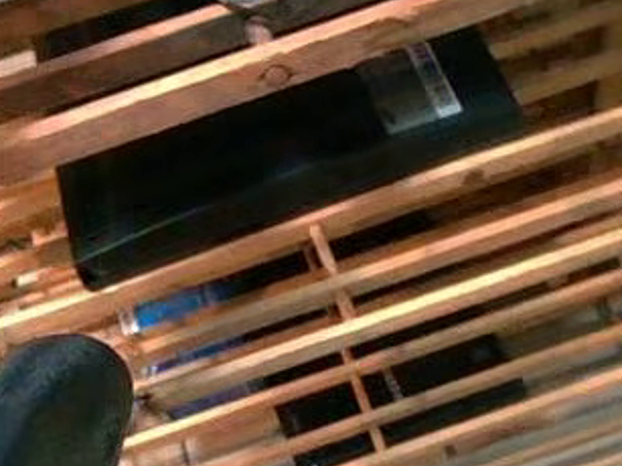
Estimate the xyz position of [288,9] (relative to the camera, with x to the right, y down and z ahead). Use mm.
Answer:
(-8, -76, 287)

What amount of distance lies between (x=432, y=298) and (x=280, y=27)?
0.229 metres

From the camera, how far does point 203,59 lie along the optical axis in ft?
0.966

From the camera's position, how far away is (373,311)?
475 mm

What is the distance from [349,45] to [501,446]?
0.595 meters

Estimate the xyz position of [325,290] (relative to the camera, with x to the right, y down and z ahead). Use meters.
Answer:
(0.007, 0.031, 0.435)

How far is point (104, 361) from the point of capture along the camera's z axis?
0.308ft

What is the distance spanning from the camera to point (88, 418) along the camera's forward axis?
3.43 inches

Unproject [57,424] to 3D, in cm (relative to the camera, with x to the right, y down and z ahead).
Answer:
(-2.5, 1.9, 7.9)

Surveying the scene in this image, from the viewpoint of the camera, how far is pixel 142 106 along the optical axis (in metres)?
0.291

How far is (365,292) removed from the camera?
1.464 ft

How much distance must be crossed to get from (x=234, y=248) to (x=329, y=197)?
5.6cm

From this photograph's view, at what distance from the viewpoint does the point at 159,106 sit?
0.960ft

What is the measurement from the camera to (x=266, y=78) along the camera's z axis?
29.2 cm

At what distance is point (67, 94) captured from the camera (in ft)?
0.962
